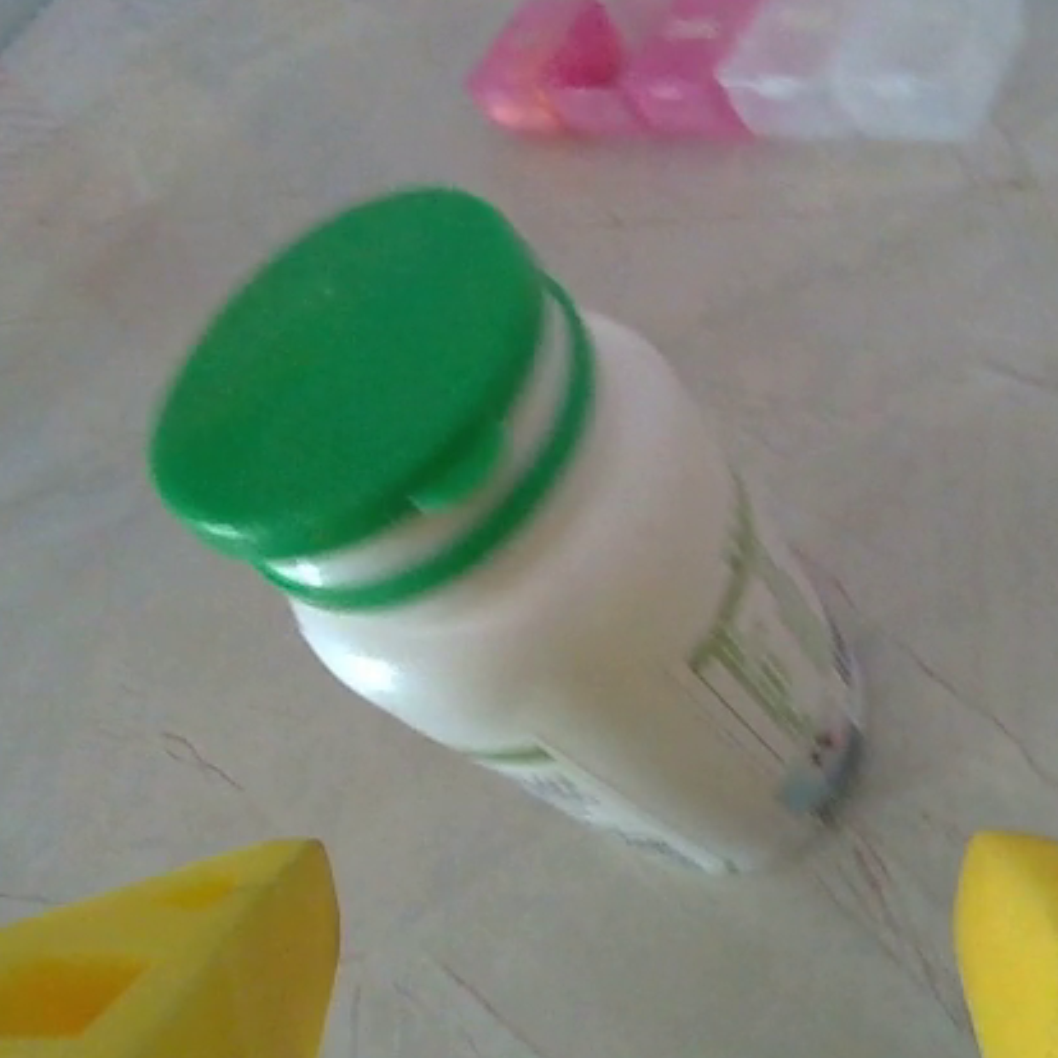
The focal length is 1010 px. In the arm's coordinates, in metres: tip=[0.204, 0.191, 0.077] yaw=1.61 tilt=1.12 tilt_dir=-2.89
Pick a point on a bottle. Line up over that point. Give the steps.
Bottle: at (573, 624)
Going straight down, the gripper lands at: (827, 1005)
Gap right in the picture ≈ 0.000 m
Gap up in the picture ≈ 0.021 m
Picture right, in the arm's axes = (cos(yaw), sin(yaw)) = (cos(1.61), sin(1.61)) = (-0.039, 0.999)
Picture up, in the arm's axes = (-sin(yaw), cos(yaw)) = (-0.999, -0.039)
Move = gap right × picture right + gap up × picture up = 0.000 × (-0.039, 0.999) + 0.021 × (-0.999, -0.039) = (-0.021, -0.001) m
Target = tip + move = (0.204, 0.191) + (-0.021, -0.001) = (0.183, 0.190) m
Length of the move = √((-0.021)² + (-0.001)²) = 0.021 m
Lined up already (within 0.02 m)? 0.021 ≥ 0.02, so no
